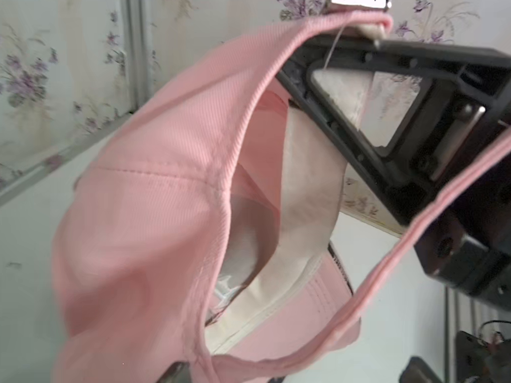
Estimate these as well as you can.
* **the pink cap offset left or right:** Left by 3.0 cm.
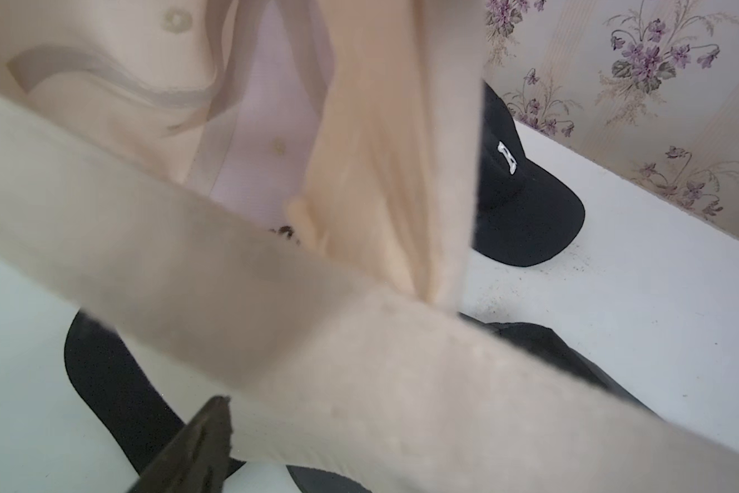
* **the black cap offset left or right:** Right by 19.9 cm.
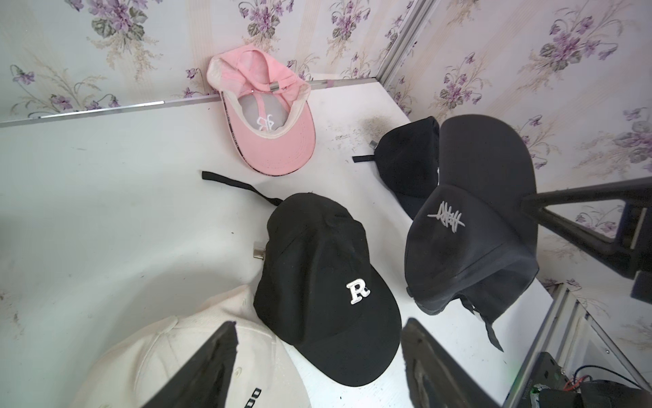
* **the dark strap @ (209, 176) offset left or right:** Left by 18.7 cm.
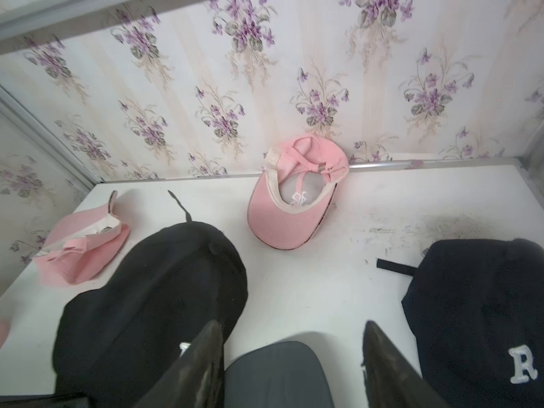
* **the black cap @ (494, 309) offset left or right:** Right by 21.6 cm.
